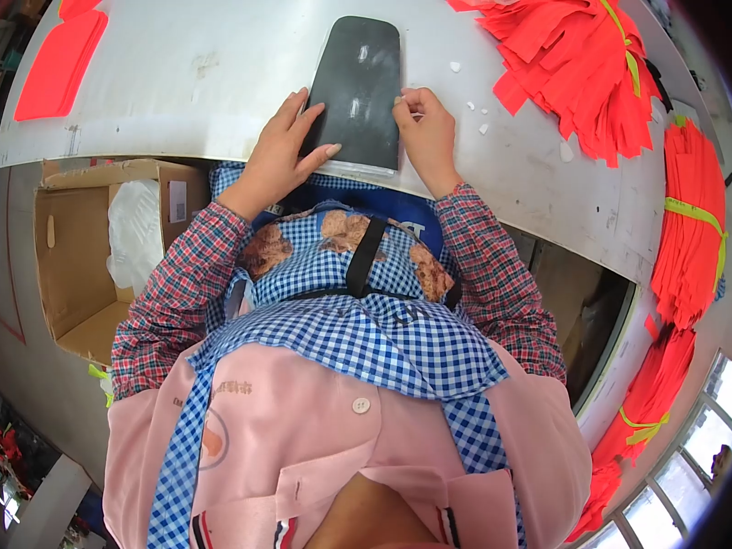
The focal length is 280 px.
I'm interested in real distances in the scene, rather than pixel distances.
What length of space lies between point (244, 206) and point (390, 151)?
204 mm

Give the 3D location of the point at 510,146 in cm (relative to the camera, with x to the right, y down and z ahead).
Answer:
(25.6, -22.1, 40.8)

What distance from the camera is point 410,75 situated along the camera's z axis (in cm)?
36.2

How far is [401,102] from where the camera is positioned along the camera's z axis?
1.023ft

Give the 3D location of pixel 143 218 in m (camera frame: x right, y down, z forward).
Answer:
(-0.530, -0.139, 0.512)

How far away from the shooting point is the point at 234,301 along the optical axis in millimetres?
355

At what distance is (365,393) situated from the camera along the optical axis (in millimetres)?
178

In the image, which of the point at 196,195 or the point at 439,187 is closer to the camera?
the point at 439,187

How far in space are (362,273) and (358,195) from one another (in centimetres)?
24.9

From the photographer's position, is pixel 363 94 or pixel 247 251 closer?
pixel 363 94

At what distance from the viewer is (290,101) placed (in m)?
0.303

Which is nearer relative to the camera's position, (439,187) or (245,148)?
(439,187)

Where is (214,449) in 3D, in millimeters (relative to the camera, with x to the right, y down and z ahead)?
(-86, 104, 123)

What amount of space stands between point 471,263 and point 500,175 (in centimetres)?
21.0

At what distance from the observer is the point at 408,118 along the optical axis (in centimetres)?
30.5

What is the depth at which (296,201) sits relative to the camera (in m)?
0.498

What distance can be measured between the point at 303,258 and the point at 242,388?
20.9cm

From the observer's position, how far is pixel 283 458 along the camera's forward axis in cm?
13.0

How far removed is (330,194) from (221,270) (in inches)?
11.42

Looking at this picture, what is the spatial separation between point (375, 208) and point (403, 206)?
5.0 centimetres

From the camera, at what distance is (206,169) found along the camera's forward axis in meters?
0.409
